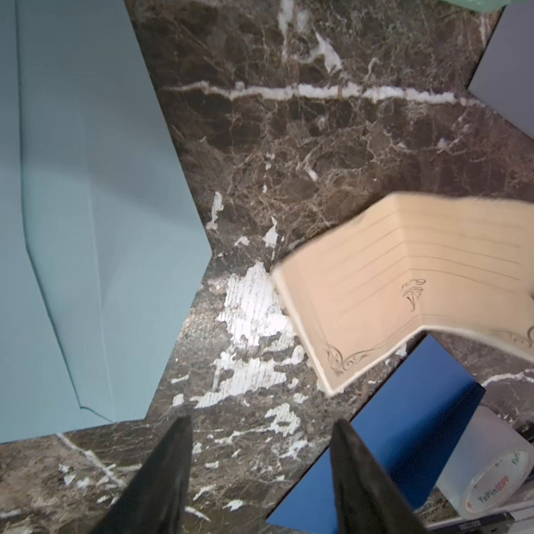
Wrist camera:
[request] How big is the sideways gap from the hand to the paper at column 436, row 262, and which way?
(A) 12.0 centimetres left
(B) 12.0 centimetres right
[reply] B
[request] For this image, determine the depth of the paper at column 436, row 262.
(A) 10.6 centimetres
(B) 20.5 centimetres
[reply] B
